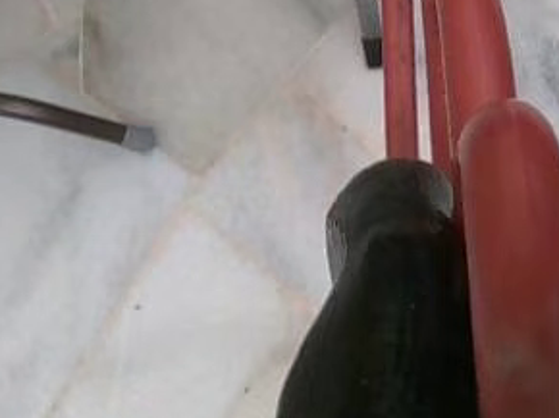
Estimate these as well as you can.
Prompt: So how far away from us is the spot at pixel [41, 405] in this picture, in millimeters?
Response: 782 millimeters

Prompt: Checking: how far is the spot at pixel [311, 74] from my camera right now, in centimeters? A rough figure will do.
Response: 76 centimeters

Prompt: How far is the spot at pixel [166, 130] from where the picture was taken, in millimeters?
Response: 798 millimeters

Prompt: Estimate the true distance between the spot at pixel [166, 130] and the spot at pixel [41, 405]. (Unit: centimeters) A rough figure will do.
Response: 28 centimeters

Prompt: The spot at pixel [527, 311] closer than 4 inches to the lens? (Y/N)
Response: Y

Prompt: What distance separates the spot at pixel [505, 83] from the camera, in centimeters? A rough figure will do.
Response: 11 centimeters

